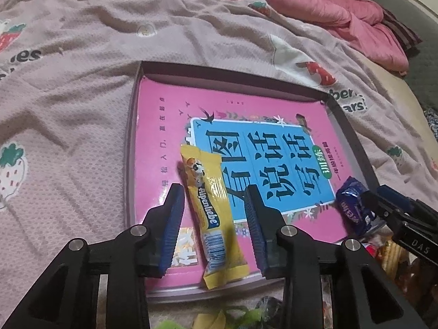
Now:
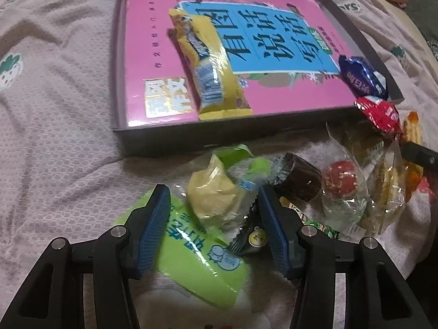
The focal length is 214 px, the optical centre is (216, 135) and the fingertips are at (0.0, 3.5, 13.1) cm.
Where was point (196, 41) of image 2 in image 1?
[207, 201]
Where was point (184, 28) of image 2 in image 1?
[195, 179]
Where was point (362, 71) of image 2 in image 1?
[356, 205]
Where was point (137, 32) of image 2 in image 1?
[147, 163]
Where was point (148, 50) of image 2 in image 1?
[157, 191]
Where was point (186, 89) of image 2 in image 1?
[193, 241]
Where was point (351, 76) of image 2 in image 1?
[345, 206]
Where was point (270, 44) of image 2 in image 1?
[274, 180]
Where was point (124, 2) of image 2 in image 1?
[134, 115]
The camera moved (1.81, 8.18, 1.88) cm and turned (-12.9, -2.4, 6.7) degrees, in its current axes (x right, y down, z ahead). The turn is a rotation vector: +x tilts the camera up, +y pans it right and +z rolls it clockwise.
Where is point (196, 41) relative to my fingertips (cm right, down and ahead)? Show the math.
Match in image 1: (207, 201)
Lens distortion: too large to triangulate
Estimated depth ≈ 14.2 cm
Right of the camera ≈ -1.4 cm
Down from the camera ≈ -6.7 cm
From the fingertips = (right, down, depth) - fingertips = (-1.4, -6.7, 14.2) - (0.0, 3.5, 13.1) = (-1.4, -10.2, 1.1) cm
Would the fingertips close on that exact spot? no
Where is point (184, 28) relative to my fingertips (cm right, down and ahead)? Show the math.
Match in image 1: (195, 179)
Lens distortion: too large to triangulate
Estimated depth ≈ 15.2 cm
Right of the camera ≈ -2.5 cm
Down from the camera ≈ -8.3 cm
From the fingertips = (right, down, depth) - fingertips = (-2.5, -8.3, 15.2) - (0.0, 3.5, 13.1) = (-2.5, -11.8, 2.1) cm
Would the fingertips close on that exact spot? no
